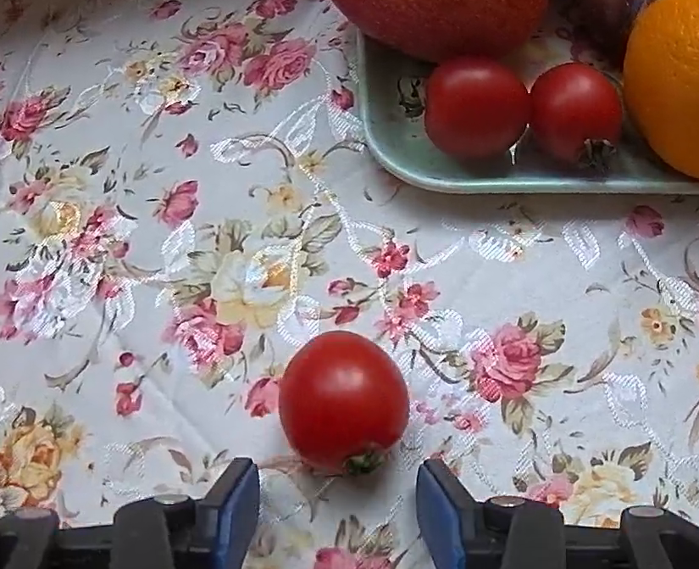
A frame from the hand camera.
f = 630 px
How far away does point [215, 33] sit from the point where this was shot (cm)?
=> 23.7 centimetres or so.
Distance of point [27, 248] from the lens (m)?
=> Somewhere near 0.204 metres.
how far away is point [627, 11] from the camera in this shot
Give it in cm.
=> Its depth is about 20.0 centimetres.
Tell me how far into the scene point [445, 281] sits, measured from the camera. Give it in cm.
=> Depth: 19.0 centimetres.
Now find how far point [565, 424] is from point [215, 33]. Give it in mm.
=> Just about 194 millimetres.
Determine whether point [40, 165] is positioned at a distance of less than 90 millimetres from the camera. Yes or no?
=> no
